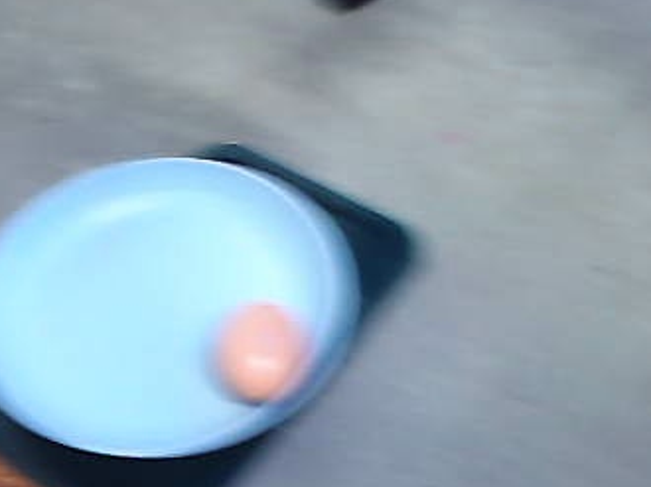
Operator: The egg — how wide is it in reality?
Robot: ~50 millimeters
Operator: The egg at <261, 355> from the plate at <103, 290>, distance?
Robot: ~116 millimeters
